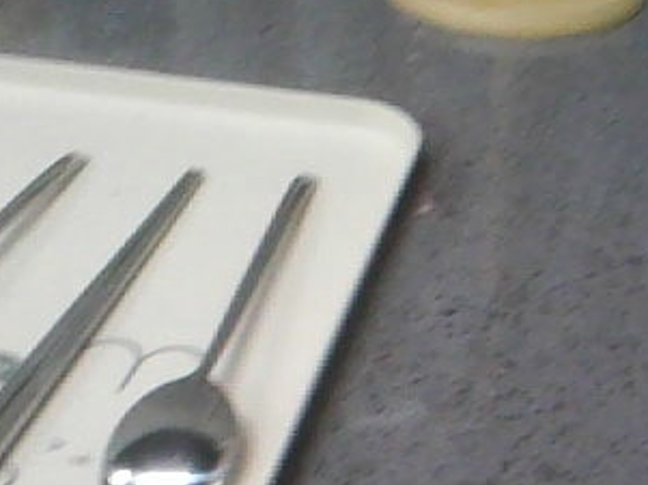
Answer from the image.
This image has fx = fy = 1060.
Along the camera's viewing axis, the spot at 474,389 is 33.1 cm out.
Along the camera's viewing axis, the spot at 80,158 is 45.8 cm out.
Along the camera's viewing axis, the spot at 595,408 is 32.0 cm out.
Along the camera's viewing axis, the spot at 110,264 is 39.1 cm out.
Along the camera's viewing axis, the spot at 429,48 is 54.5 cm out.
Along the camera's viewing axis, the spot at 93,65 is 53.7 cm out.
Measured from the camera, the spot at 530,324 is 35.6 cm away.
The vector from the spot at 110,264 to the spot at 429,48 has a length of 22.8 cm.
